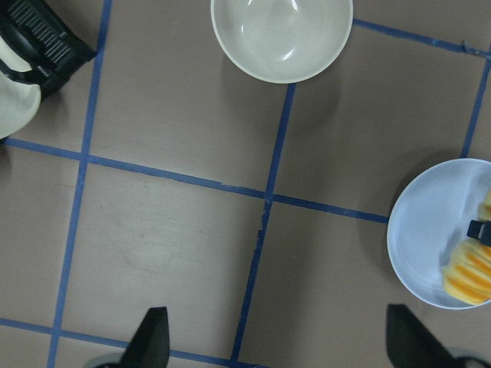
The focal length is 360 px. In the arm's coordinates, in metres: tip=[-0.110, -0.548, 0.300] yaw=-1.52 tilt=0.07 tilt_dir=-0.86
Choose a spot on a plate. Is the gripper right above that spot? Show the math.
Plate: at (423, 238)
Spot straight below the gripper: (245, 213)
Error right in the image ≈ 0.240 m
Error up in the image ≈ -0.040 m
Image right, in the arm's axes = (cos(yaw), sin(yaw)) = (cos(-1.52), sin(-1.52)) = (0.051, -0.999)
Image up, in the arm's axes = (-sin(yaw), cos(yaw)) = (0.999, 0.051)
Move = error right × image right + error up × image up = 0.240 × (0.051, -0.999) + (-0.040) × (0.999, 0.051) = (-0.028, -0.242) m
Target = tip + move = (-0.110, -0.548) + (-0.028, -0.242) = (-0.138, -0.790) m
Length of the move = √((-0.028)² + (-0.242)²) = 0.244 m
Lined up (within 0.02 m)? 0.244 ≥ 0.02, so no
